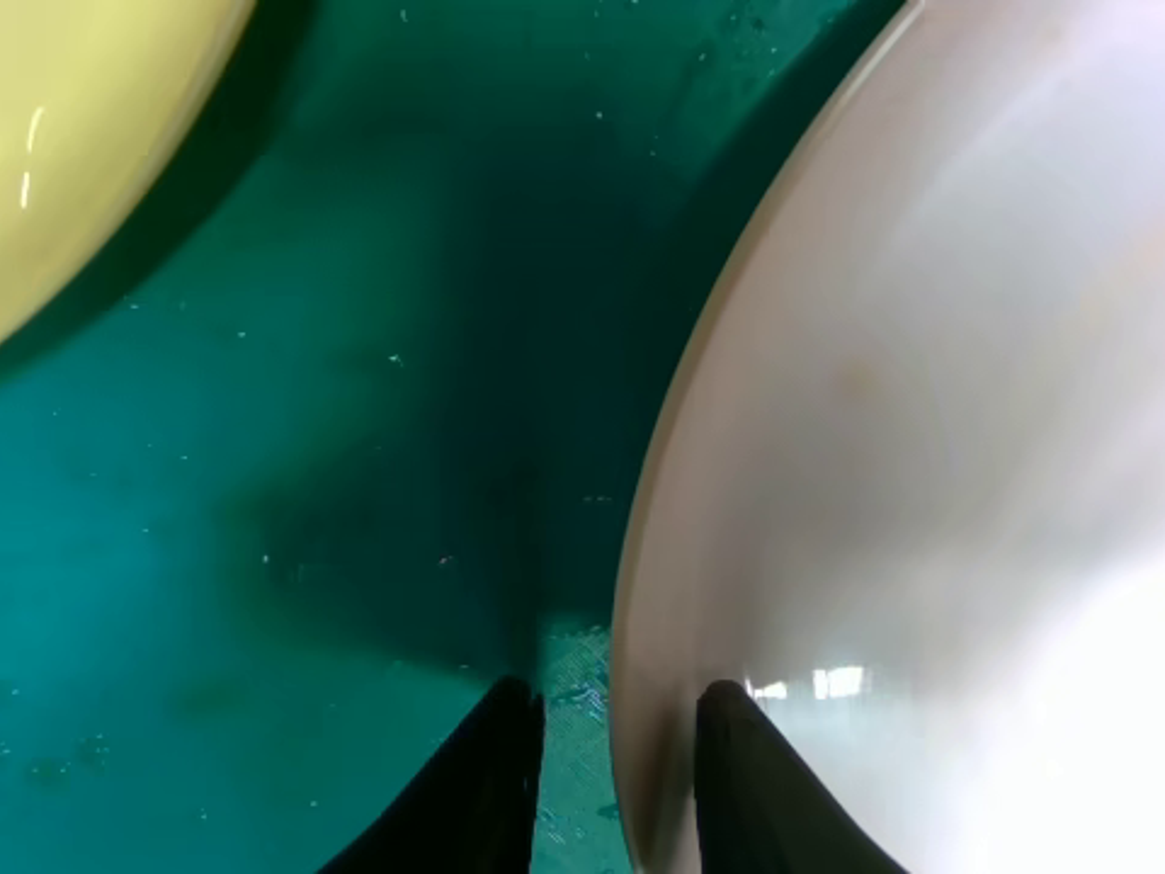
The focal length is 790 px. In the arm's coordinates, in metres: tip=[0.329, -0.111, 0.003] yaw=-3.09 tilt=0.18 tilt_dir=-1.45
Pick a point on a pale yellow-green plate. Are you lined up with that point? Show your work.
Pale yellow-green plate: at (18, 100)
Where the gripper would land: (611, 718)
Offset right in the image ≈ -0.061 m
Offset up in the image ≈ 0.069 m
Image right, in the arm's axes = (cos(yaw), sin(yaw)) = (cos(-3.09), sin(-3.09)) = (-0.999, -0.052)
Image up, in the arm's axes = (-sin(yaw), cos(yaw)) = (0.052, -0.999)
Move = offset right × image right + offset up × image up = -0.061 × (-0.999, -0.052) + 0.069 × (0.052, -0.999) = (0.065, -0.066) m
New position = tip + move = (0.329, -0.111) + (0.065, -0.066) = (0.394, -0.177) m
Length of the move = √(0.065² + (-0.066)²) = 0.093 m
Lined up (within 0.02 m)? 0.093 ≥ 0.02, so no
